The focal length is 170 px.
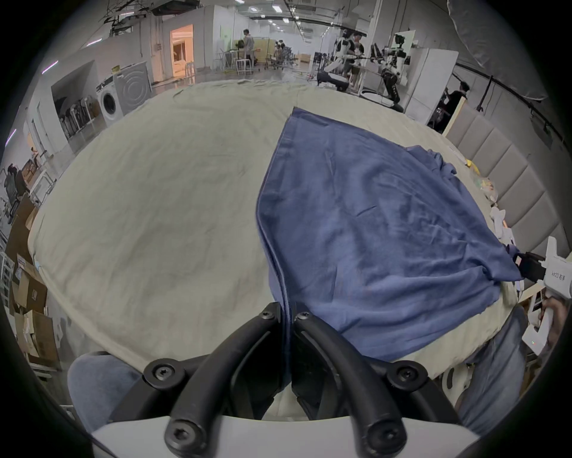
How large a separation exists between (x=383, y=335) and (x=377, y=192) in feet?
0.639

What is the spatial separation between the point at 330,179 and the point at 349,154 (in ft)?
0.303

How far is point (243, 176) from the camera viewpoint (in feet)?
0.729

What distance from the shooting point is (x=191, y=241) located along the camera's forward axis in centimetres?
16.3

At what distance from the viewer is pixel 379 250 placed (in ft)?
0.581

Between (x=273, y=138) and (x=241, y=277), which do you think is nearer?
(x=241, y=277)

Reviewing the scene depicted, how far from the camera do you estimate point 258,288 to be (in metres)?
0.147

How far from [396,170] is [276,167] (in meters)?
0.235

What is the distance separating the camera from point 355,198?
216mm

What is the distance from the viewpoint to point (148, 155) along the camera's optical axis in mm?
241

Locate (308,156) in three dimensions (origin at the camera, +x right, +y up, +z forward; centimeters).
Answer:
(3.7, 11.8, 25.8)

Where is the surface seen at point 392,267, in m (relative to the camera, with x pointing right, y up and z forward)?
(0.120, -0.042, 0.165)

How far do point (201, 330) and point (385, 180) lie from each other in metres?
0.324

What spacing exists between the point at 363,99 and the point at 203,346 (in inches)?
43.15

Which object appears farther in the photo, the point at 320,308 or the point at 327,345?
the point at 320,308

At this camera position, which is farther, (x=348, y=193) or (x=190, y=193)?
(x=348, y=193)

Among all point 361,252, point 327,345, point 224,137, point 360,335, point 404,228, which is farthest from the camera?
point 224,137

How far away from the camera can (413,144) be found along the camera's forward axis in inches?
16.74

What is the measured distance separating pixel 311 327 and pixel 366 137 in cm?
40.9

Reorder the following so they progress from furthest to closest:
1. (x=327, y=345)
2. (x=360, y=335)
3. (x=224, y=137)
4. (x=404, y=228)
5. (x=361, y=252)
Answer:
1. (x=224, y=137)
2. (x=404, y=228)
3. (x=361, y=252)
4. (x=360, y=335)
5. (x=327, y=345)

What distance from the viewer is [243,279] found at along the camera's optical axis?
0.149m

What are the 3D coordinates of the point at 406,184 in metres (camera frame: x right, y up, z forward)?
(0.222, 0.083, 0.256)

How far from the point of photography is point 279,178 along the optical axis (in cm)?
22.4
